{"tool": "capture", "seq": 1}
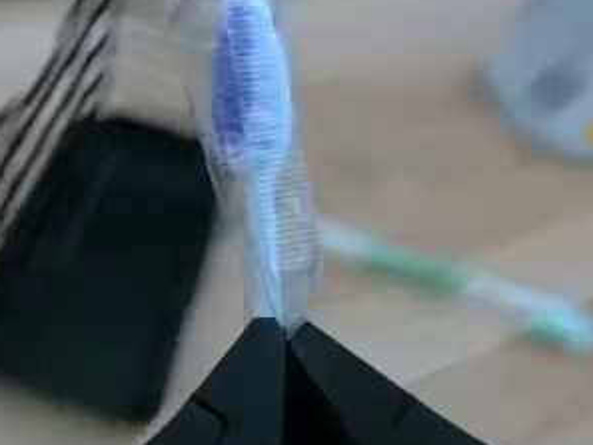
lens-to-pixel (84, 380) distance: 9.1 inches
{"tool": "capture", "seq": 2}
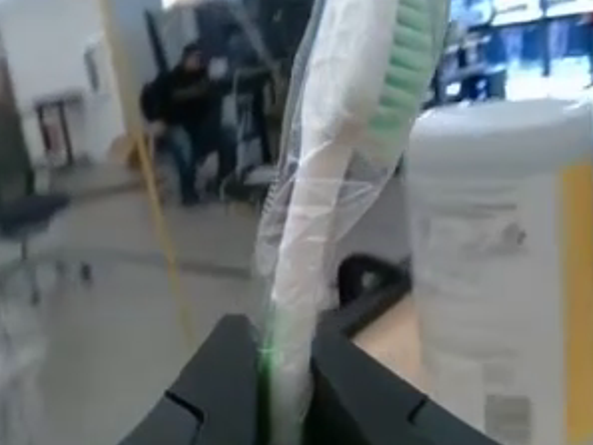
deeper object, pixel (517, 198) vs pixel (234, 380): Pixel (517, 198)
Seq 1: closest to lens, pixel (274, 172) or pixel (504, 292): Pixel (274, 172)
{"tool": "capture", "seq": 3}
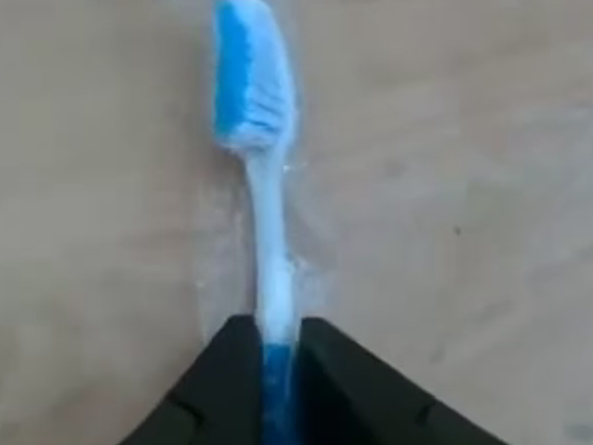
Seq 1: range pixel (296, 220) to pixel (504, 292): 11.0 inches
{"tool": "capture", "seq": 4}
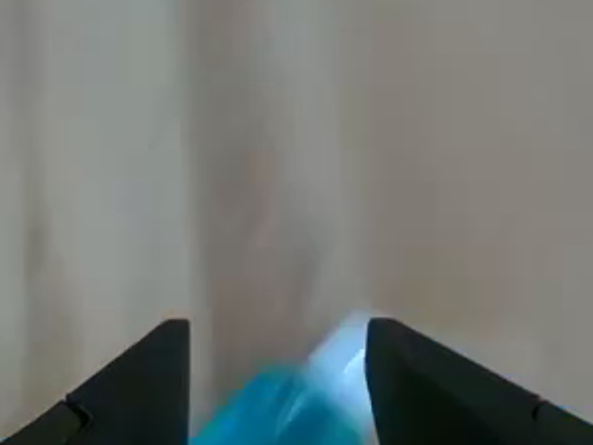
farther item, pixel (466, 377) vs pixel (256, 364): Pixel (256, 364)
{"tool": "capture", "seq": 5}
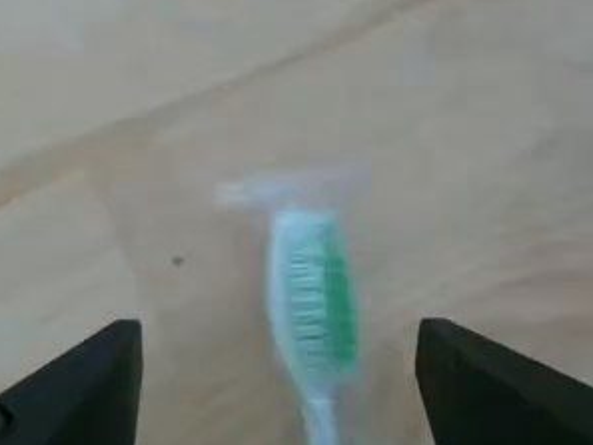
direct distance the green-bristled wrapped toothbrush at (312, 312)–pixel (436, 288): 1.0 inches
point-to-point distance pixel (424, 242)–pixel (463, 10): 2.0 inches
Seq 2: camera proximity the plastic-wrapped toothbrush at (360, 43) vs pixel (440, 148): The plastic-wrapped toothbrush at (360, 43)
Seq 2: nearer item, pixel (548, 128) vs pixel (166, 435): Pixel (166, 435)
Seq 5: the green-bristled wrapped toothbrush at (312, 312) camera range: 5.0 inches
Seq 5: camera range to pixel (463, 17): 5.6 inches
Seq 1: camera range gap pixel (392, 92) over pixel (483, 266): 2.7 inches
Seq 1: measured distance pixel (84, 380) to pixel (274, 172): 6.5 inches
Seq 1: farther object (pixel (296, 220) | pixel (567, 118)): Pixel (567, 118)
